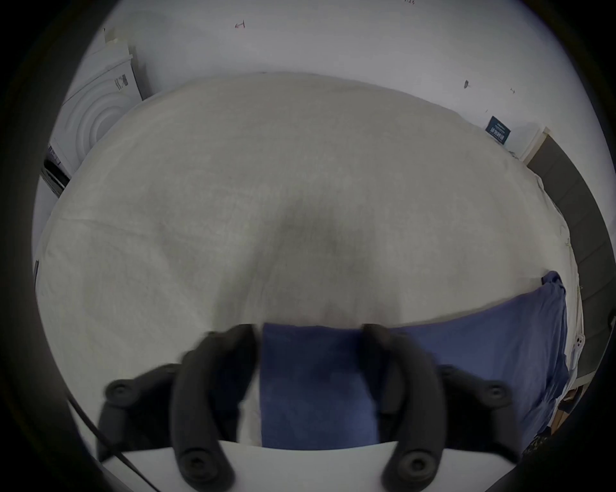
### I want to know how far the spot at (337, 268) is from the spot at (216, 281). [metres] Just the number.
0.086

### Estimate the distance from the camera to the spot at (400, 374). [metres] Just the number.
0.057

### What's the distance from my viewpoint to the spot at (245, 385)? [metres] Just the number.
0.081

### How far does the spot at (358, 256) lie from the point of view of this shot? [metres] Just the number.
0.129

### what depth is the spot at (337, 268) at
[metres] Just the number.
0.124

